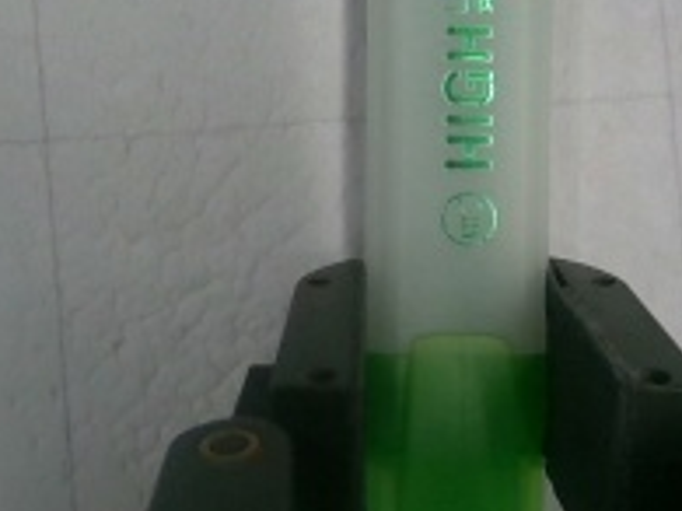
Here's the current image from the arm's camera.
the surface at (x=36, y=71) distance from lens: 11.3 centimeters
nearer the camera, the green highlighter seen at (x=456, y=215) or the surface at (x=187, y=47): the green highlighter seen at (x=456, y=215)
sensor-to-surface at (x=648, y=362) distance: 7.1 centimeters
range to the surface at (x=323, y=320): 8.2 centimeters
